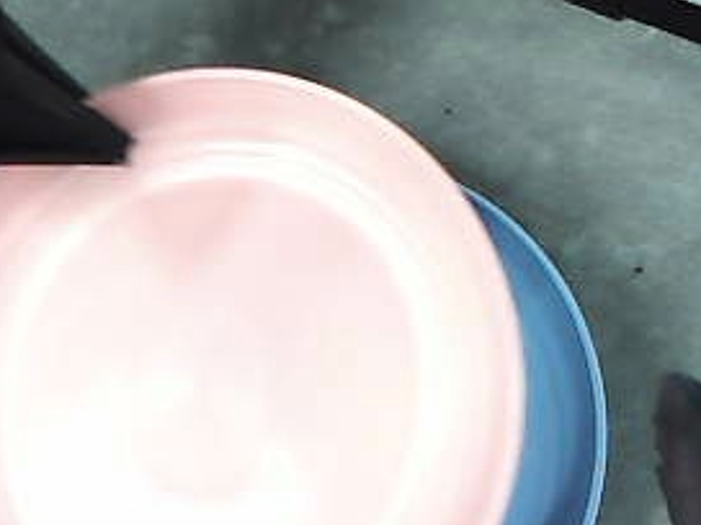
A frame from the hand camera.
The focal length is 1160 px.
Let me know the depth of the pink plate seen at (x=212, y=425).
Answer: 37.1 centimeters
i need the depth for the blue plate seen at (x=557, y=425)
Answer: 38.2 centimeters
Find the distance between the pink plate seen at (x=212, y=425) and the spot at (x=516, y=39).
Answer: 20.1 centimeters
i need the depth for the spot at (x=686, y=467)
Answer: 12.0 centimeters
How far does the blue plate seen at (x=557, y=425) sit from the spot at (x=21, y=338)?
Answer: 17.4 centimeters
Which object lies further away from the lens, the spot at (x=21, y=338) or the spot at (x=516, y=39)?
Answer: the spot at (x=516, y=39)
